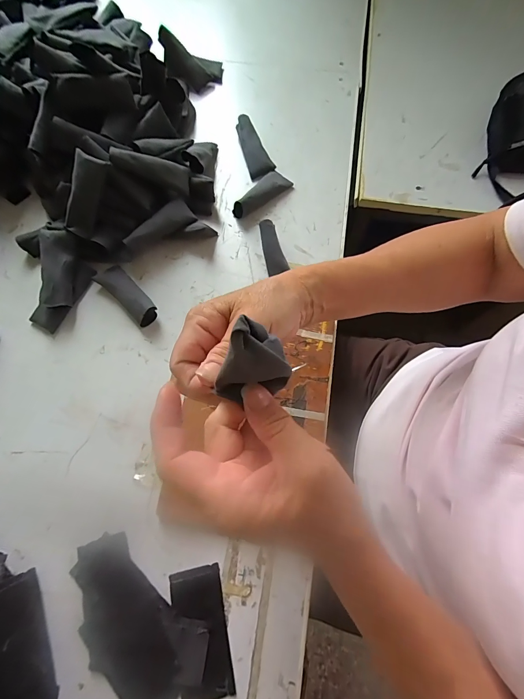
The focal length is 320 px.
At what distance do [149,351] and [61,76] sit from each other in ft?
1.191

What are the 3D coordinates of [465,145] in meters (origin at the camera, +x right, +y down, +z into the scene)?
(0.353, -0.354, 0.542)

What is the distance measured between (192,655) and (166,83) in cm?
75.4

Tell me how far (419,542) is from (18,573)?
0.424 metres

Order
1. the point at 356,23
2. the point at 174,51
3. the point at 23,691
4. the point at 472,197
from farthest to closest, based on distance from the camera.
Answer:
the point at 356,23 → the point at 174,51 → the point at 472,197 → the point at 23,691

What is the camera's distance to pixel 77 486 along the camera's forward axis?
404 millimetres

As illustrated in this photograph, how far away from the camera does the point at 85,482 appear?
0.404 metres

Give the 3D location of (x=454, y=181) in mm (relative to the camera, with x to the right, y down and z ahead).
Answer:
(315, -275, 511)

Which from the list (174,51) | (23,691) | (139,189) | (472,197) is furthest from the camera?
(174,51)

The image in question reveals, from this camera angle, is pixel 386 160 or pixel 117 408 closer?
pixel 117 408

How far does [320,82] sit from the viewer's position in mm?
594

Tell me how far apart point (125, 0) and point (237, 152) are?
0.567 meters

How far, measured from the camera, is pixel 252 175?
1.752 ft

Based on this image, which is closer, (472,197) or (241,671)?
(241,671)

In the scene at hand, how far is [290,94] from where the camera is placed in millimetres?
590

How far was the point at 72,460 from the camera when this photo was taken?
41.3 cm

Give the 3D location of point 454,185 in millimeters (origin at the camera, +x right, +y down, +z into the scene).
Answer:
(313, -268, 509)

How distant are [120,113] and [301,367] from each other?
0.438 m

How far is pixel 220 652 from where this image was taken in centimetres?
34.5

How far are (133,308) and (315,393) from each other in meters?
0.274

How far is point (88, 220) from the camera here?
1.464 feet

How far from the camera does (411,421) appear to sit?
340 millimetres

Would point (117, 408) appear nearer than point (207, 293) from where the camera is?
Yes
